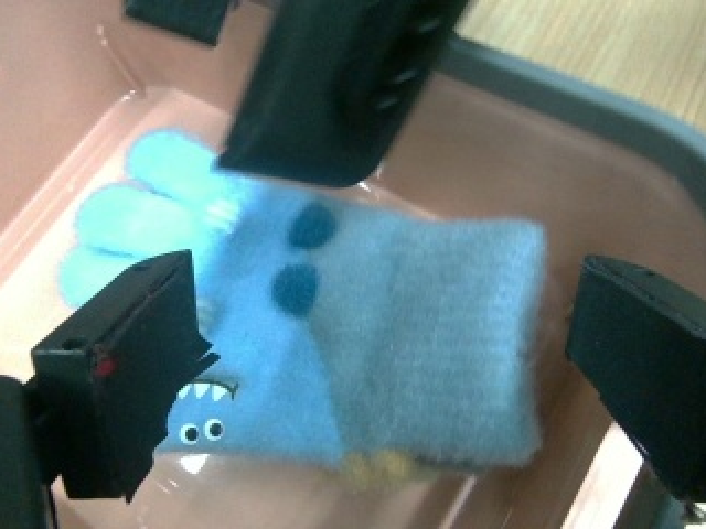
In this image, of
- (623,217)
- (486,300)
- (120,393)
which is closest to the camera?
(120,393)

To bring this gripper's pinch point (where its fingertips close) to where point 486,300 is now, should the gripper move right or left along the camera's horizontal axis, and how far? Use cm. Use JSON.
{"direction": "right", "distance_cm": 2.4}

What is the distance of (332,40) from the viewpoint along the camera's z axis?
0.200ft

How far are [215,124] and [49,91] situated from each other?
0.074 metres

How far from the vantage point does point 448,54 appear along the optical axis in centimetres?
12.6

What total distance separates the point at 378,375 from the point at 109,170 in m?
0.184

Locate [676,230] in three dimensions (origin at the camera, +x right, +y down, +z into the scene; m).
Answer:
(0.079, -0.008, 0.118)

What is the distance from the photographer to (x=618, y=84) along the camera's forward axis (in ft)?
0.711

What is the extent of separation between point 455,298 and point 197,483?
0.127 metres

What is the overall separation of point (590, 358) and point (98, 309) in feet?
0.285

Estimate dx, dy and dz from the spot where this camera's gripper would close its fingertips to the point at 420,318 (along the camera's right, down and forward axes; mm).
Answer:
(10, 5, 2)

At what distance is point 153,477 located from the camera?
178 mm

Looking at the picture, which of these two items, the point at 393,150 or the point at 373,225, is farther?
the point at 393,150

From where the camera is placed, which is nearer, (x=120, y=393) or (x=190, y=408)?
(x=120, y=393)

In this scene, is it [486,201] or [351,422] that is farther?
[486,201]

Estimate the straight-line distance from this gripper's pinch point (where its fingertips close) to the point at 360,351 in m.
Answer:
0.015

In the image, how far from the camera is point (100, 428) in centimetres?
6.5

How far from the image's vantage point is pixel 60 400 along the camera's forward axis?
0.064 meters

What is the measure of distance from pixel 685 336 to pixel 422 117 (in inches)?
4.20

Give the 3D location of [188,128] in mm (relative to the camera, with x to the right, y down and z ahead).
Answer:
(-81, -67, 233)

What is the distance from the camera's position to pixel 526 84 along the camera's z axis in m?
0.121

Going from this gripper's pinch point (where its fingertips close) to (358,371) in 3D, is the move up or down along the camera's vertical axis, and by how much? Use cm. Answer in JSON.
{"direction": "down", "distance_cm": 1.9}

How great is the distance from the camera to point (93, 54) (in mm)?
221

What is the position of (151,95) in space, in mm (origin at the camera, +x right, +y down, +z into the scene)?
(-104, -87, 243)

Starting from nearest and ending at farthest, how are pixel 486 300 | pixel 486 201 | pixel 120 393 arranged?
pixel 120 393 < pixel 486 300 < pixel 486 201

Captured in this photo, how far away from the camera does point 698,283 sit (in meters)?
0.111

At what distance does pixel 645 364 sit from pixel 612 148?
66 millimetres
